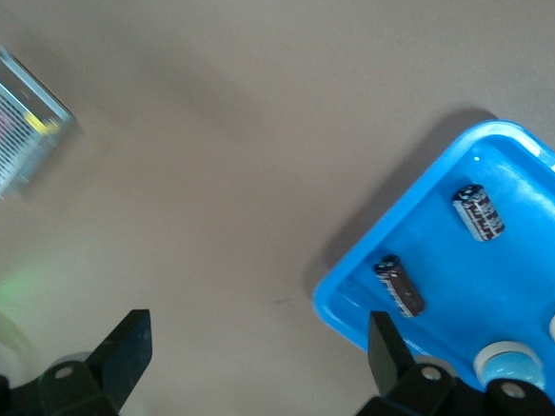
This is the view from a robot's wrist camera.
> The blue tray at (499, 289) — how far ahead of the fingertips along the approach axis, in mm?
214 mm
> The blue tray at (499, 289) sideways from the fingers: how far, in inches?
9 in right
